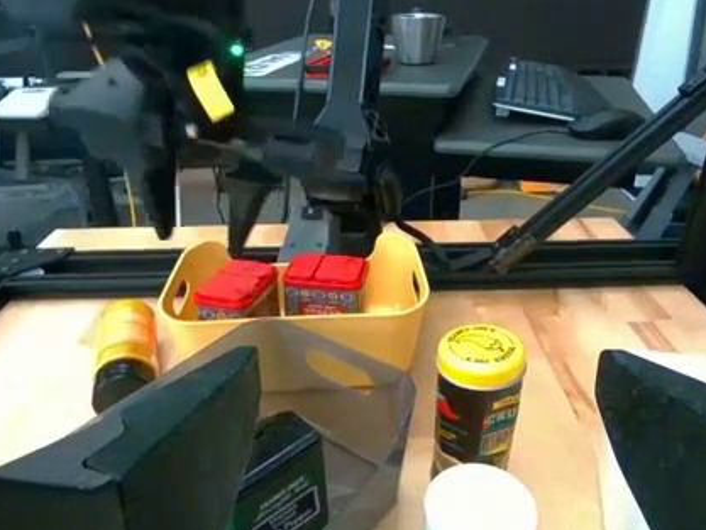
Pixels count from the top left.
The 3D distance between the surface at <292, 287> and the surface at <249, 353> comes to 0.34 m.
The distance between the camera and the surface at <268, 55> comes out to 1.12 m.
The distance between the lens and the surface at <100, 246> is 0.68 m.
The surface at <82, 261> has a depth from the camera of 0.62 m.
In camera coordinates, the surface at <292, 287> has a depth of 0.44 m.
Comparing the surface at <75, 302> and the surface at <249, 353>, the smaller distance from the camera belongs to the surface at <249, 353>.
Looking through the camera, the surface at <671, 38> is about 2.83 m away.
